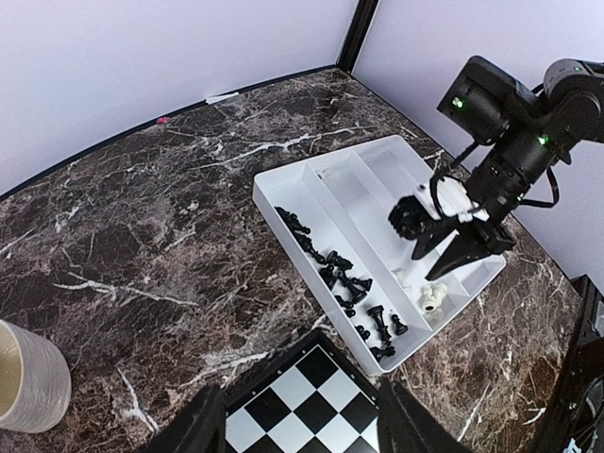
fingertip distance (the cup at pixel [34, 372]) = 24cm
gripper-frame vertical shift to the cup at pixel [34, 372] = down: 9cm
